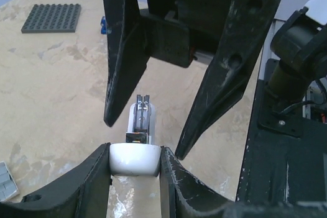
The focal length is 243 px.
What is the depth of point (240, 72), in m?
0.156
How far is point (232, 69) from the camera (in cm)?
14.5
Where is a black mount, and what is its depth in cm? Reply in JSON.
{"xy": [278, 116], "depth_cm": 41.3}
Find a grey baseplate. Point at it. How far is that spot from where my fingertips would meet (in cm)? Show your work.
Where the fingertips would meet: pixel (135, 151), depth ≈ 14.8 cm
Grey baseplate: pixel (52, 18), depth ≈ 61.3 cm
Forward = object depth − fingertip depth = 61.3 − 14.8 = 46.5 cm
Right of the fingertips ≈ -23.7 cm
Down from the fingertips ≈ -26.1 cm
Distance = √(forward² + right² + down²) = √(46.5² + (-23.7)² + (-26.1)²) = 58.4 cm
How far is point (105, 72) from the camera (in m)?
0.496
